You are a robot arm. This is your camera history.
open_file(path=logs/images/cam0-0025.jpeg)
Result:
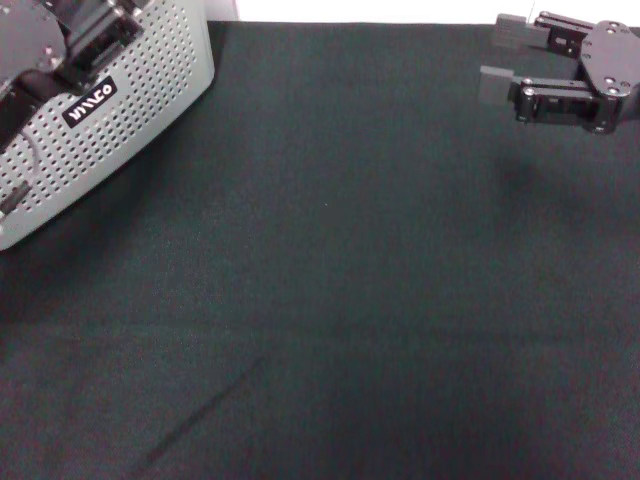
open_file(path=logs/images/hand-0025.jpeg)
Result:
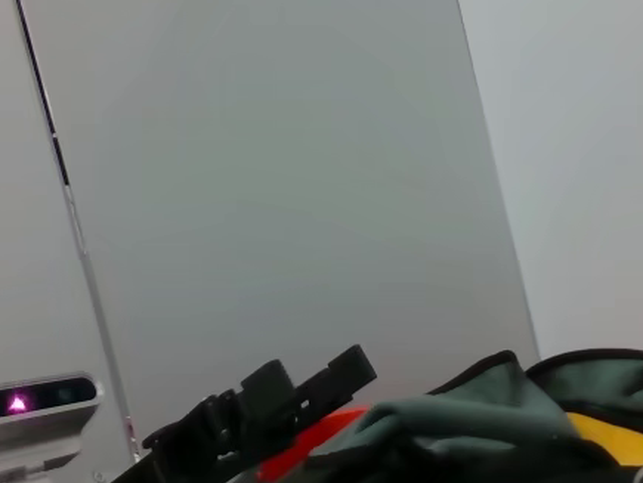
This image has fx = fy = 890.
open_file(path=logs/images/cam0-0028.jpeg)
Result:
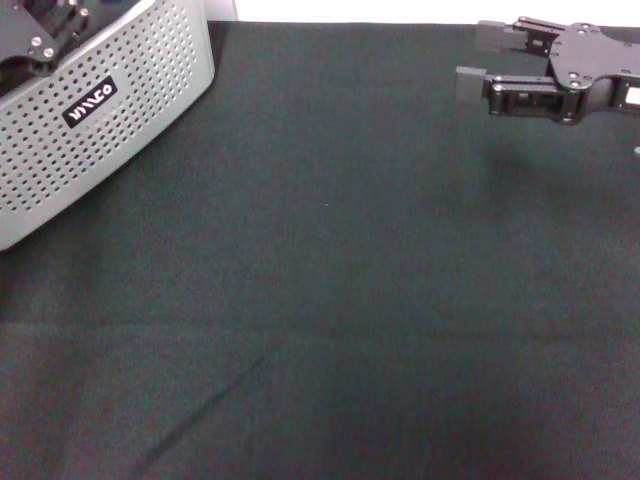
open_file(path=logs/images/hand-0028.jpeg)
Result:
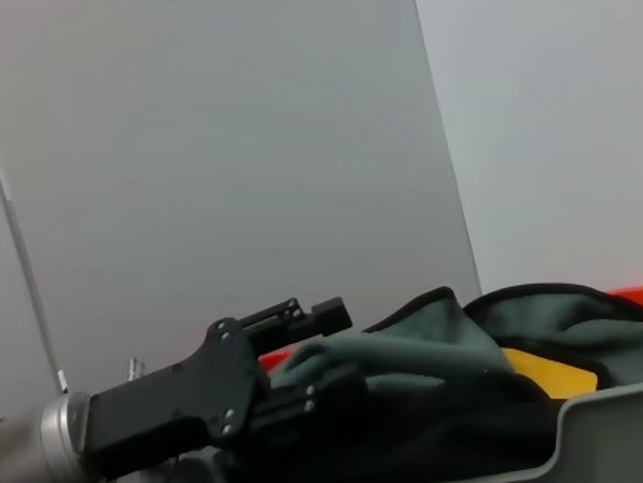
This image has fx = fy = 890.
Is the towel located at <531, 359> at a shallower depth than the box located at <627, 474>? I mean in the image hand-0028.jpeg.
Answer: No
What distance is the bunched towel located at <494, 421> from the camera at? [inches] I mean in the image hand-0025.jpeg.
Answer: About 22.8 in
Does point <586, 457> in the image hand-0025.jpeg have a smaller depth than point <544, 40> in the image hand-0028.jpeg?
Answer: Yes
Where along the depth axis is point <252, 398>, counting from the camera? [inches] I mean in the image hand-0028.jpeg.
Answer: About 18.5 in
